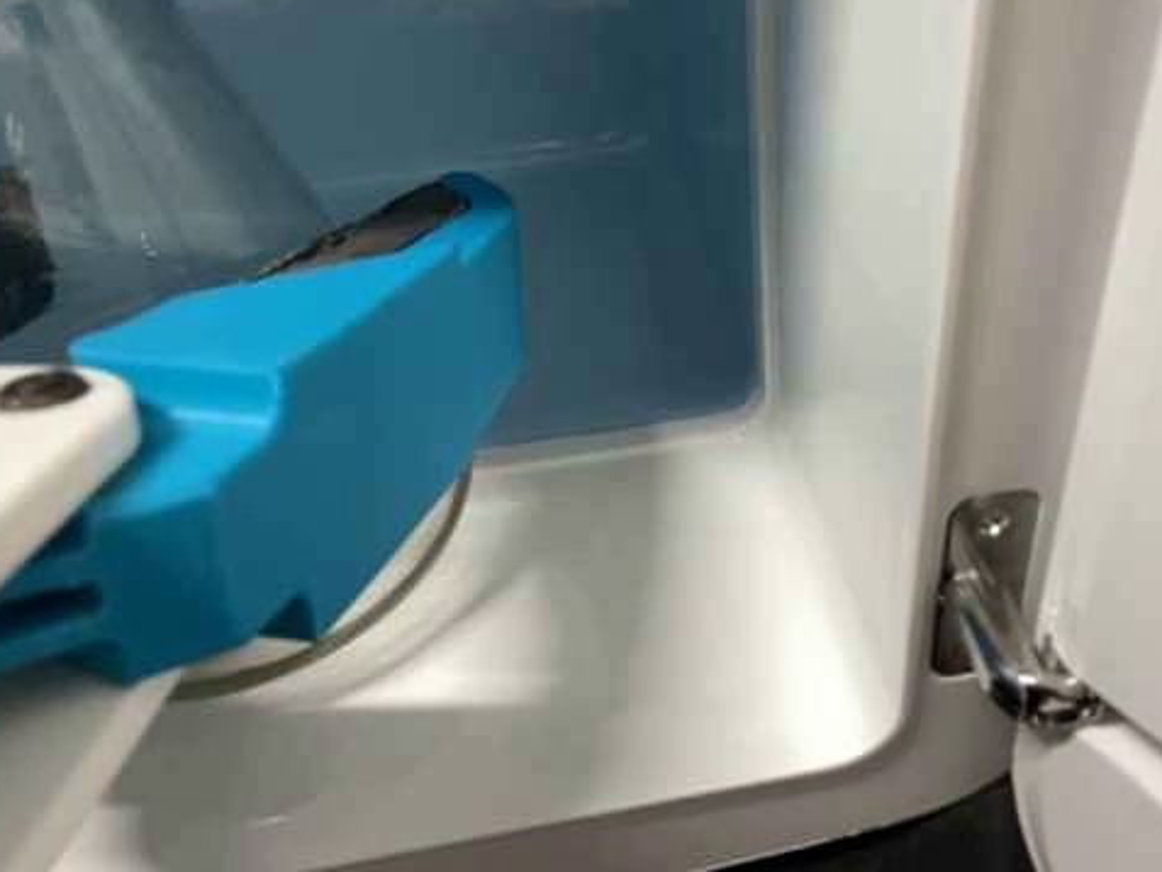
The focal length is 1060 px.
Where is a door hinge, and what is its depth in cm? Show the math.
Location: (980, 627)
Edge pixels: (961, 504), (1031, 724)
Size in pixels = sqrt((1031 - 961)**2 + (724 - 504)**2) = 231 px
Physical size ~ 2.8 cm
Distance from the camera = focal length * physical size / size in pixels = 1060 * 2.8 / 231 = 12.8 cm
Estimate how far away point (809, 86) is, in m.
0.155
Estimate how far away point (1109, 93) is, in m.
0.099
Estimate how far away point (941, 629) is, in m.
0.150
